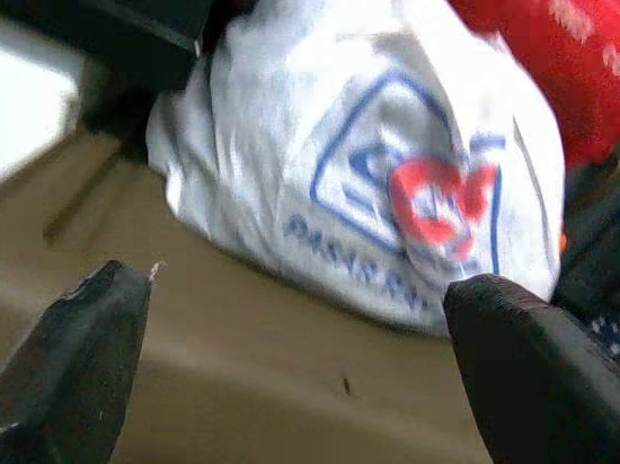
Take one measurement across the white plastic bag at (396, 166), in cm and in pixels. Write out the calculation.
Real size ≈ 30.1 cm
Edges: (153, 166), (563, 166)
Apparent size = 563 − 153 = 410 px
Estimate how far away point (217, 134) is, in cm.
30.8
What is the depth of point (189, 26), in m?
0.259
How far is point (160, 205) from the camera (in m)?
0.317
